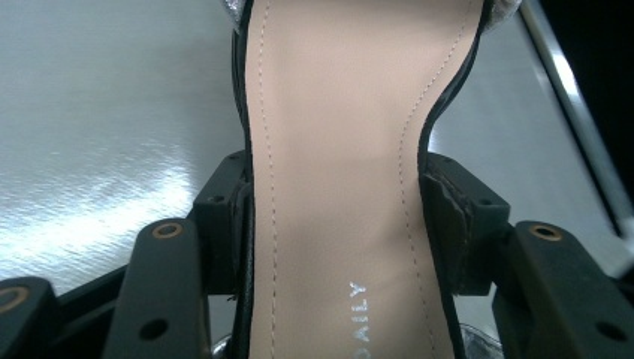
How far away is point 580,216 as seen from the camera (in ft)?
1.357

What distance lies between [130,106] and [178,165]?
0.067 metres

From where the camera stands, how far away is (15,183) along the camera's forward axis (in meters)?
0.244

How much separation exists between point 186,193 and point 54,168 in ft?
0.329

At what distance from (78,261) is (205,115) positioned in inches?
6.40

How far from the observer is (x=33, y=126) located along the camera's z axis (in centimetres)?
25.7

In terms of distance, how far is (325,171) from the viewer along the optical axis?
9.8 cm

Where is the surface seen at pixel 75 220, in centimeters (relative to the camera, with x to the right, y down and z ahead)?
(-19.1, 3.2, 25.4)

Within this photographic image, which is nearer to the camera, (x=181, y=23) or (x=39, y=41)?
(x=39, y=41)

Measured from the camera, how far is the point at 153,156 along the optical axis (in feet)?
0.954

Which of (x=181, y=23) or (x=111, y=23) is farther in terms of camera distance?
(x=181, y=23)

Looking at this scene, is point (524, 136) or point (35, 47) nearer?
point (35, 47)

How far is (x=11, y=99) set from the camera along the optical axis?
0.255 m

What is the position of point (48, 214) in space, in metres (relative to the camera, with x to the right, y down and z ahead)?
(-0.207, 0.027, 0.248)

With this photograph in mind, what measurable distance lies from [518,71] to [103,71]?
19.13 inches

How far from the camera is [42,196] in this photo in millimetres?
249

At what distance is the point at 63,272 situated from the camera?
24.3 centimetres
